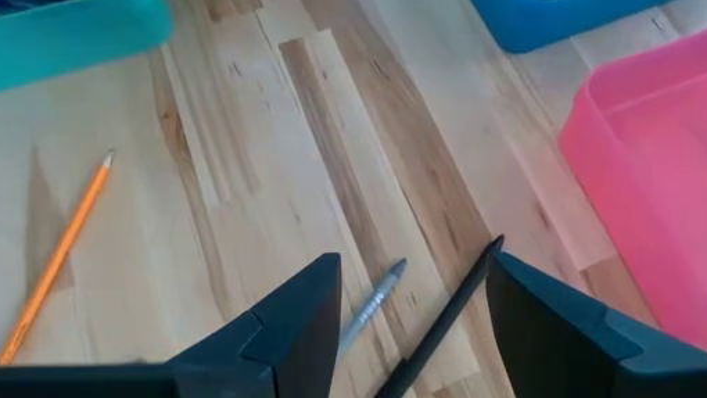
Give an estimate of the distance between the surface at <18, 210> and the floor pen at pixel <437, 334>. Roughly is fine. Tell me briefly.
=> Estimated: 0.30 m.
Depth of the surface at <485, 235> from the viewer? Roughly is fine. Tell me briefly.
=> 0.31 m or so.
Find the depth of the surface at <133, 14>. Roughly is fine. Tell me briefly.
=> Somewhere near 0.32 m.
